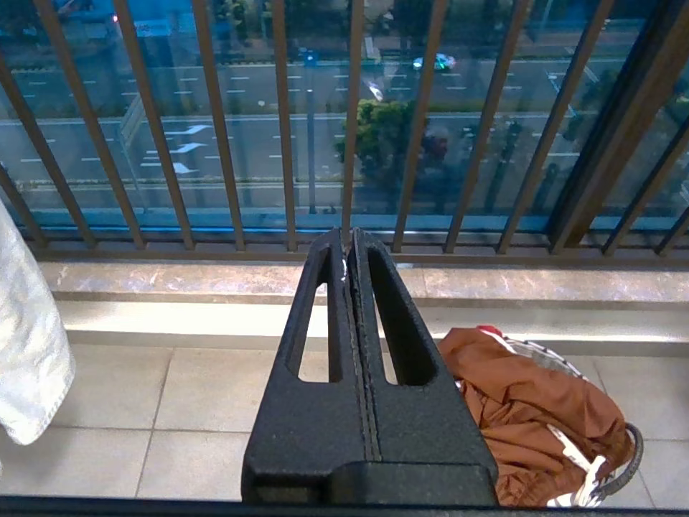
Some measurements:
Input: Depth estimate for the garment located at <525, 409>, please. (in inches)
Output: 32.3 in.
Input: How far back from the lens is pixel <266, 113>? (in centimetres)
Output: 93.1 cm.
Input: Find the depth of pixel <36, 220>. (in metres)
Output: 1.145 m.
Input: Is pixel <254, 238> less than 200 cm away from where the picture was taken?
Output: Yes.
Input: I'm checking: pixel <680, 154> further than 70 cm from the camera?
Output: Yes.
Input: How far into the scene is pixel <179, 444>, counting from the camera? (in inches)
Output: 47.4 in.
